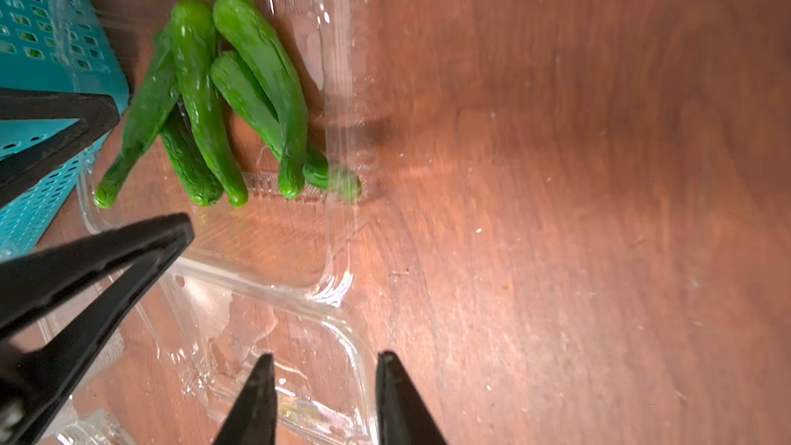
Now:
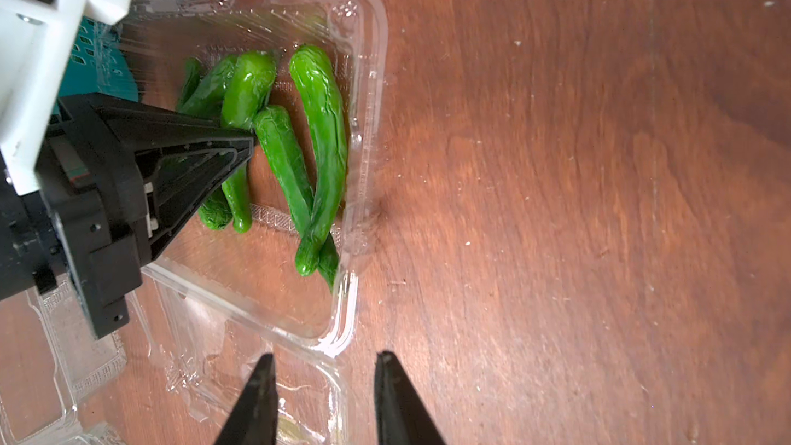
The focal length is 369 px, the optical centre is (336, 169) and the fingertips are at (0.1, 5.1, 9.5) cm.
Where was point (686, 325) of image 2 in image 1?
[737, 327]
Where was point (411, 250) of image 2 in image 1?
[415, 238]
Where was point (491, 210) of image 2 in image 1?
[506, 193]
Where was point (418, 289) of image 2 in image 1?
[422, 280]
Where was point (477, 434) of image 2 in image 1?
[487, 435]
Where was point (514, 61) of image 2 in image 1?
[537, 18]
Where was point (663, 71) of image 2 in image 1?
[723, 24]
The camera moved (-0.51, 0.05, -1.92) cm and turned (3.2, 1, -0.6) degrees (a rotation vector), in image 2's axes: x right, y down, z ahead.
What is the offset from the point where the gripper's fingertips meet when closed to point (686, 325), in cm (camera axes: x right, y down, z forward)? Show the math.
Match in image 1: (737, 327)
Lens distortion: small
Without the rotation = (737, 327) rotated by (-3.2, -1, 0.6) degrees = (732, 353)
Parallax in x = 732 − 686 = 46 px
Pixels from centre = 732 − 336 = 396 px
Depth = (focal length × move right − pixels from centre × move ahead) ÷ parallax = (369 × (-0.51) − 396 × (-1.92)) ÷ 46 = (-188.19 − (-760.32)) ÷ 46 = 572.13 ÷ 46 = 12.4 cm
Right of the camera ≈ 11.8 cm
Down from the camera ≈ 4.9 cm
Offset = (right, down, depth) − fingertips = (11.8, 4.9, 12.4) − (0.1, 5.1, 9.5) = (11.7, -0.2, 2.9) cm
Would the fingertips close on that exact spot? no
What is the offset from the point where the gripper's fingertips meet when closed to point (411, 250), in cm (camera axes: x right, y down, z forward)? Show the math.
Match in image 1: (415, 238)
Lens distortion: small, but non-square pixels can throw off triangulation
Estimated depth ≈ 17.8 cm
Right of the camera ≈ 3.6 cm
Down from the camera ≈ 3.7 cm
Offset = (right, down, depth) − fingertips = (3.6, 3.7, 17.8) − (0.1, 5.1, 9.5) = (3.5, -1.4, 8.3) cm
Would the fingertips close on that exact spot? no
